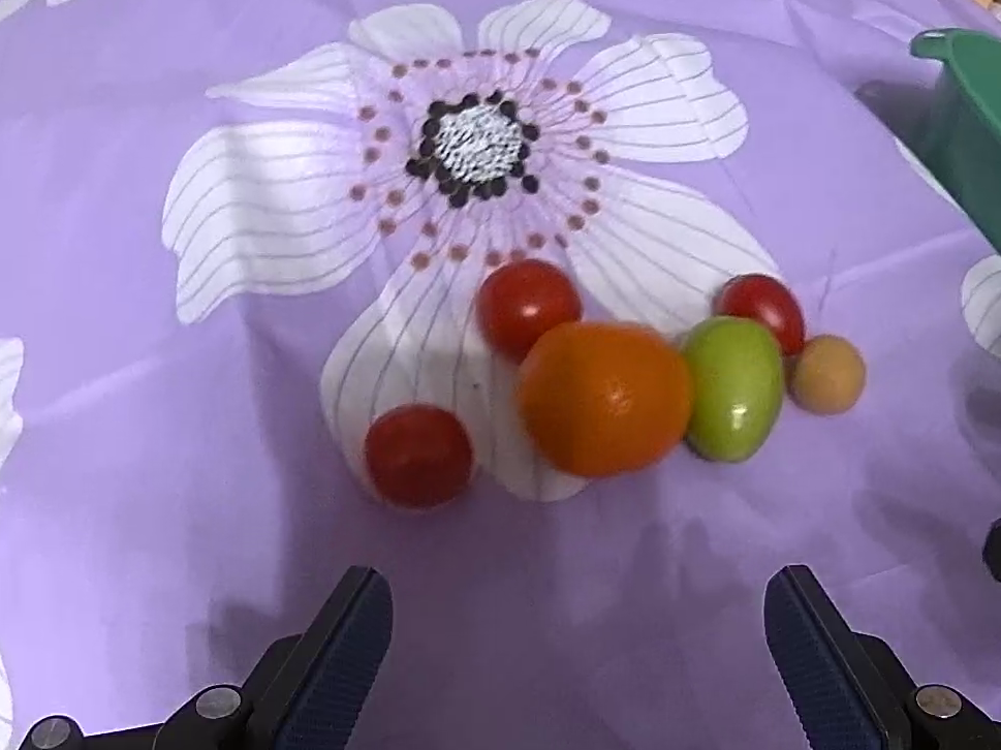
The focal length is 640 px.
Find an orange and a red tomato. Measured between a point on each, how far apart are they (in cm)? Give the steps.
Orange: at (601, 391), depth ~ 15.1 cm
Red tomato: at (527, 298), depth ~ 17.7 cm
Offset across the image ~ 3.3 cm
Depth offset = 17.7 - 15.1 = 2.6 cm
Total distance = sqrt(offset across the image**2 + depth offset**2) = sqrt(3.3**2 + 2.6**2) = 4.2 cm
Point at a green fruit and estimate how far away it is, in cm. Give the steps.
Pixel: (733, 357)
Opposite edges: (732, 318), (737, 461)
Span in the image = sqrt((737 - 732)**2 + (461 - 318)**2) = 143 px
True span ~ 4.1 cm
Distance from the camera = focal length * true span / span in the image = 640 * 4.1 / 143 = 18.3 cm
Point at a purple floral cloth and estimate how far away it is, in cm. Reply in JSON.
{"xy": [177, 209], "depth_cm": 16.8}
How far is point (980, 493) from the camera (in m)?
0.19
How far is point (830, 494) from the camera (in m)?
0.19
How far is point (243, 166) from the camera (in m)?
0.18
